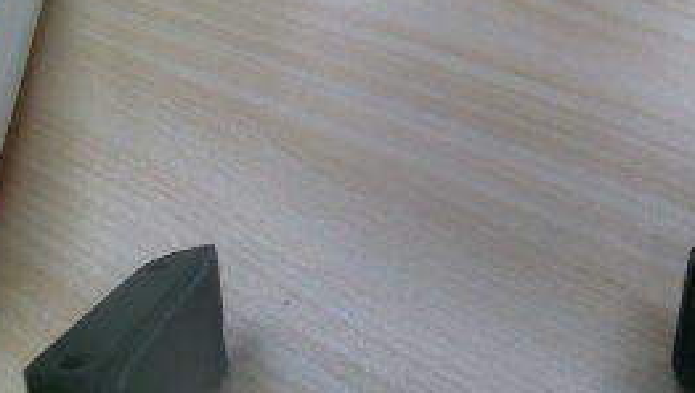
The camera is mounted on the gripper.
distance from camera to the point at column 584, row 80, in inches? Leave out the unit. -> 5.3
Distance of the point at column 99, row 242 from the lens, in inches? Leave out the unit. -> 4.8
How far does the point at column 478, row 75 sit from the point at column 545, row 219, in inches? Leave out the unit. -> 1.6
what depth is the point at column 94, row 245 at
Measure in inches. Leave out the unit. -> 4.8
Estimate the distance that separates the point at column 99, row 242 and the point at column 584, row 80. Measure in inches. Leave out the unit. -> 4.5
